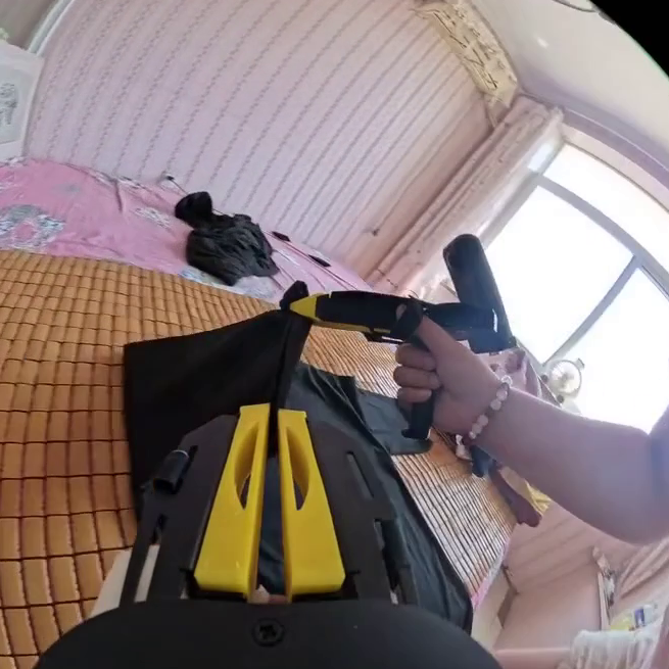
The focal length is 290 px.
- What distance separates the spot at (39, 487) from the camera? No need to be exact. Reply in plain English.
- The distance between the lens and the spot at (39, 487) is 128mm.
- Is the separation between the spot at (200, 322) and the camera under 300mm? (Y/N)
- N
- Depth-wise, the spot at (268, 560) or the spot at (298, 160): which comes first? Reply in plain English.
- Between the spot at (268, 560) and the spot at (298, 160), the one closer to the camera is the spot at (268, 560).
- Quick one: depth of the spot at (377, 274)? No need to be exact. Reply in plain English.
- The distance from the camera to the spot at (377, 274) is 2270mm.
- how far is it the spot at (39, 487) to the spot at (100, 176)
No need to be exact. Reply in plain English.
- The Euclidean distance from the spot at (39, 487) to the spot at (100, 176) measures 1259mm.
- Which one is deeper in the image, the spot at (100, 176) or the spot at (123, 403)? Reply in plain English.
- Of the two, the spot at (123, 403) and the spot at (100, 176), the farther is the spot at (100, 176).
